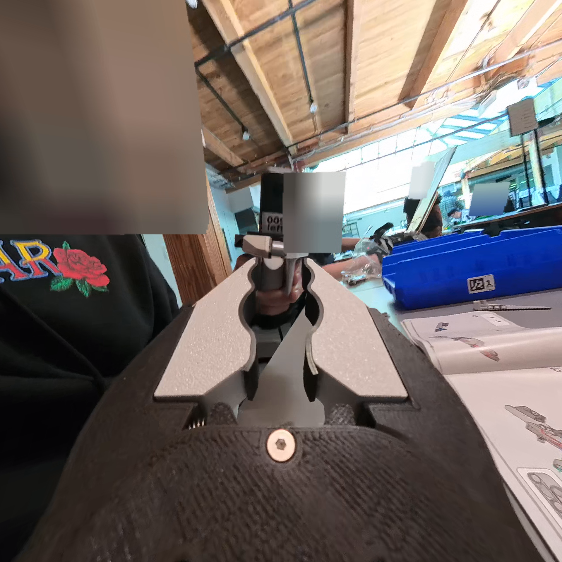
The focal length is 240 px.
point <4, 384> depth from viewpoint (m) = 0.17
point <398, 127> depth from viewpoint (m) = 4.89
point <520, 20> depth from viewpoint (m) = 3.38
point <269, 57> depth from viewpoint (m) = 2.98
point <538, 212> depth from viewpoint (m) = 2.66
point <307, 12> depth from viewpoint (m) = 2.56
